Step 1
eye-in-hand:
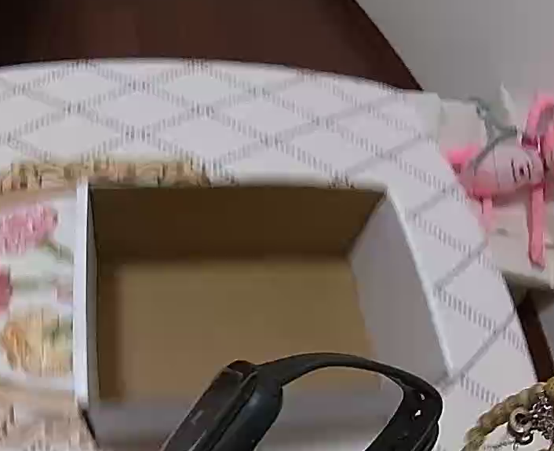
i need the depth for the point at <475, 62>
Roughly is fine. ~104 cm
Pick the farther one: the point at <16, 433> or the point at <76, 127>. The point at <76, 127>
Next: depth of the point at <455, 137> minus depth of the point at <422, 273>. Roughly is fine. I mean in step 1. ~67 cm
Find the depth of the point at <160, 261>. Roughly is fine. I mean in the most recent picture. ~29 cm
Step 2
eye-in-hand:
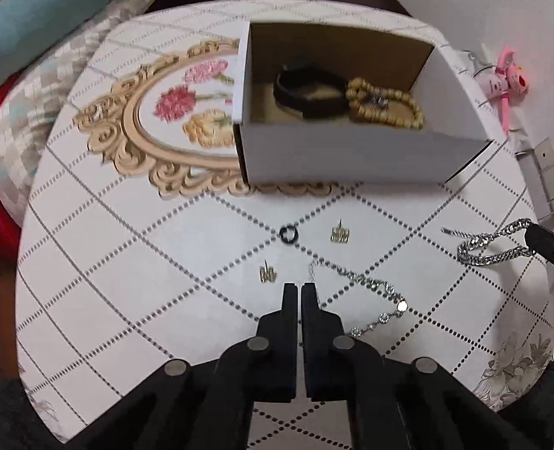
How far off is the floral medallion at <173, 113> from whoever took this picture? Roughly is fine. ~22 cm
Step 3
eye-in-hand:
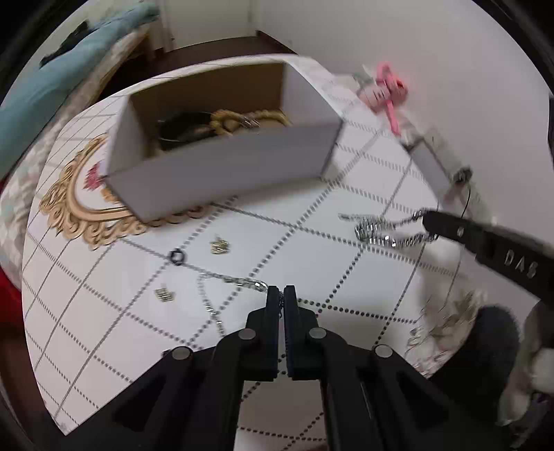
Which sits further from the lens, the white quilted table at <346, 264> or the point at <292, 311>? The white quilted table at <346, 264>
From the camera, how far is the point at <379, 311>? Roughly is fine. ~16 cm
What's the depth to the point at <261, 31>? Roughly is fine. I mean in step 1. ~141 cm
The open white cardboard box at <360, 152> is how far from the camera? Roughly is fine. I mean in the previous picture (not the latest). ~16 cm
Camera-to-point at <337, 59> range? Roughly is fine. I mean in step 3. ~80 cm
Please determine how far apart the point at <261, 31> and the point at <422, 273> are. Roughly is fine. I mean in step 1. ~131 cm
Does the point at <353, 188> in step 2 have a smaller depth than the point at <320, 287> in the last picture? No
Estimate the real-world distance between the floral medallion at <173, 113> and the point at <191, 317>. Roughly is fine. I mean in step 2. ~18 cm
